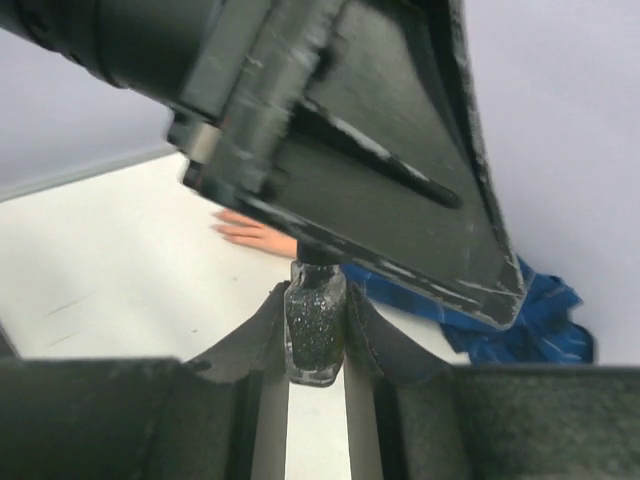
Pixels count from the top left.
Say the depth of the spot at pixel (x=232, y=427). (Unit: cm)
approximately 5.3 cm
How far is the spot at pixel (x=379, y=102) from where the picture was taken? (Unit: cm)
approximately 9.1 cm
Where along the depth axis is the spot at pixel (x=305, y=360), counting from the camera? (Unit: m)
approximately 0.116 m
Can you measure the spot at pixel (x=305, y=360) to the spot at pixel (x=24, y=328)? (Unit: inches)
approximately 19.6 in
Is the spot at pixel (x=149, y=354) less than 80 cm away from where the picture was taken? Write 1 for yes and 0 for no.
1
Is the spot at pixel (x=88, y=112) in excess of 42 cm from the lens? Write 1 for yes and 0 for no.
1
